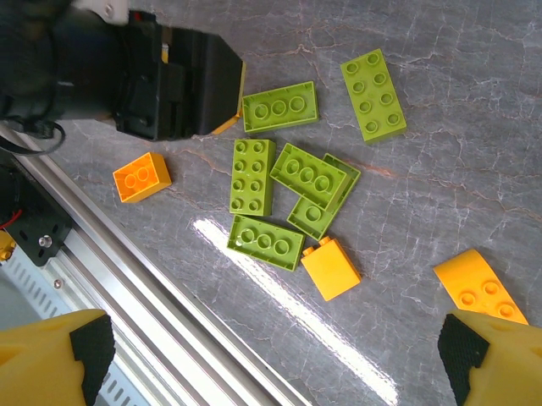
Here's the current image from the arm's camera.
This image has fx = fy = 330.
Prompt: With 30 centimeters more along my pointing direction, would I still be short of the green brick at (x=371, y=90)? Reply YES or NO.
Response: NO.

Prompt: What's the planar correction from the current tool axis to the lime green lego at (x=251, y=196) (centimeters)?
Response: Left by 2.0 centimeters; down by 4.6 centimeters.

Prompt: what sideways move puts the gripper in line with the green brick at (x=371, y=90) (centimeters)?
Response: Right by 7.2 centimeters.

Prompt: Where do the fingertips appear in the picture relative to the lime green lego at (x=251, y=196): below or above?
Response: Below.

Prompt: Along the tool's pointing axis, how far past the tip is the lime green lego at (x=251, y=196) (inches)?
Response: Roughly 7.2 inches.

